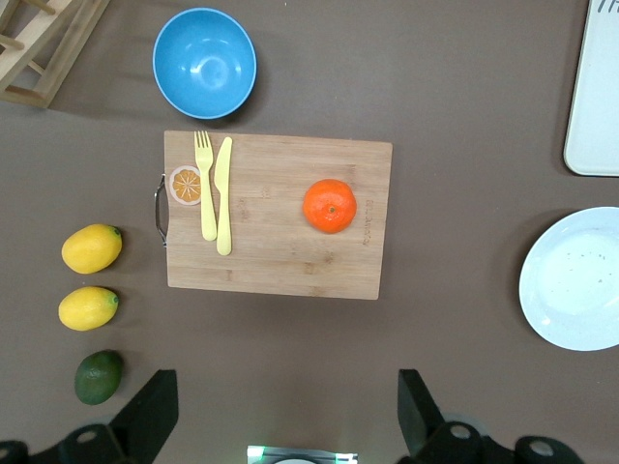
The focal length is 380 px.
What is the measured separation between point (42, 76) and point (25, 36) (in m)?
0.072

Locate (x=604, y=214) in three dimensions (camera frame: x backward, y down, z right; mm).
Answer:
(-543, -32, 426)

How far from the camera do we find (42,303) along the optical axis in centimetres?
59.9

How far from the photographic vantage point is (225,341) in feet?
1.993

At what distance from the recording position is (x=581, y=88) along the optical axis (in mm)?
524

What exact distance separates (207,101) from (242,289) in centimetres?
28.0

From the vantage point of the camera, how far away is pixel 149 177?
0.559m

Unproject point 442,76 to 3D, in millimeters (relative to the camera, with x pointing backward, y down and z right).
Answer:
(-528, -226, 184)

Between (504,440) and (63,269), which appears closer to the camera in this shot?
(63,269)

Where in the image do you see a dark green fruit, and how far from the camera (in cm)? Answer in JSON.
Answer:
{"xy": [98, 376], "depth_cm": 56.3}

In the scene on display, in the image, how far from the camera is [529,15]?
1.676 feet

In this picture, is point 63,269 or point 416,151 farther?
point 63,269

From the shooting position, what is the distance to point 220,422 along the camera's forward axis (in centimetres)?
63.7

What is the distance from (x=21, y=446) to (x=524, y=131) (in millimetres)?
622

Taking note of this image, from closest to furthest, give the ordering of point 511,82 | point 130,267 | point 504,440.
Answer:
point 511,82 < point 130,267 < point 504,440

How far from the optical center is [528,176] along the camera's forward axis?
0.553 metres

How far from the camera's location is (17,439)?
648 millimetres

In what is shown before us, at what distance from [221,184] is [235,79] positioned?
14.7 cm
